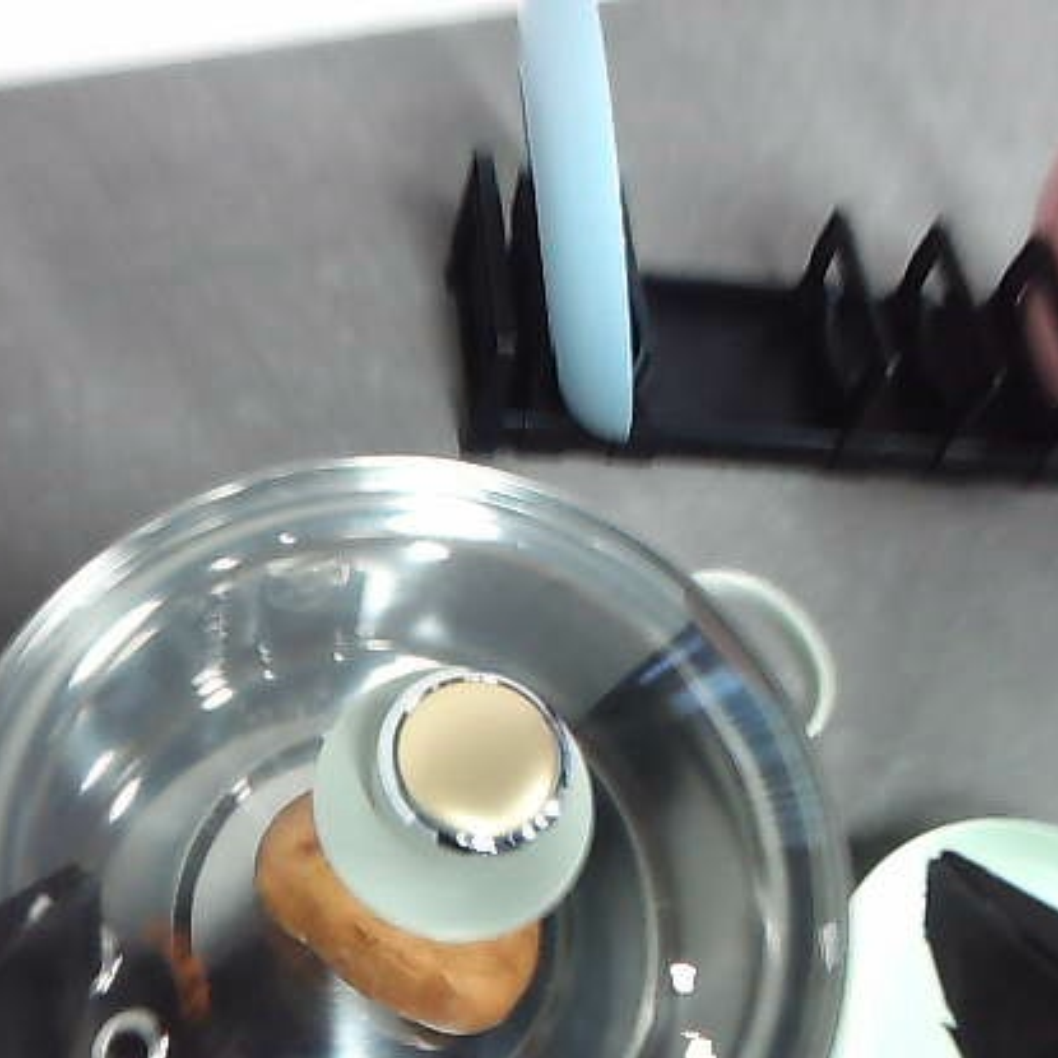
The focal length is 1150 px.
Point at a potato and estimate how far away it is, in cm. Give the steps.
Position in the image: (449, 987)
Edges: (258, 851), (521, 998)
Span in pixels = √((521 − 258)² + (998 − 851)²) = 301 px
Actual span ≈ 9.2 cm
Depth = focal length × actual span / span in pixels = 1150 × 9.2 / 301 = 35.1 cm
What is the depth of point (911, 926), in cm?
49.0
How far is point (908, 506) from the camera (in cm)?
60.9
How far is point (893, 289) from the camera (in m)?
0.686
